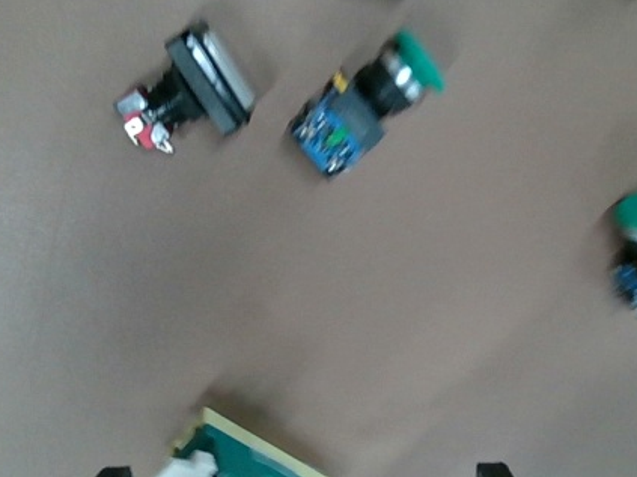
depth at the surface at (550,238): 372 millimeters
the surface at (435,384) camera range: 408 millimeters
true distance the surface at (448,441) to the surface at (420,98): 259 millimeters
